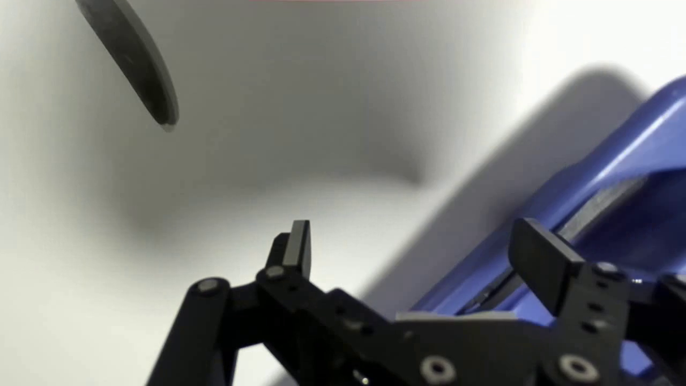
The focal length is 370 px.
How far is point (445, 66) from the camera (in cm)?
19.4
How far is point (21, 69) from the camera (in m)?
0.213
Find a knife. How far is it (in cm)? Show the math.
Position in the image: (133, 61)
Opposite edges: (119, 67), (155, 43)
Size in the image = sqrt((155 - 119)**2 + (67 - 43)**2) = 43 px
Physical size ~ 2.5 cm
Depth = focal length * physical size / size in the image = 370 * 2.5 / 43 = 21.5 cm
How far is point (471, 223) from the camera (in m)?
0.226
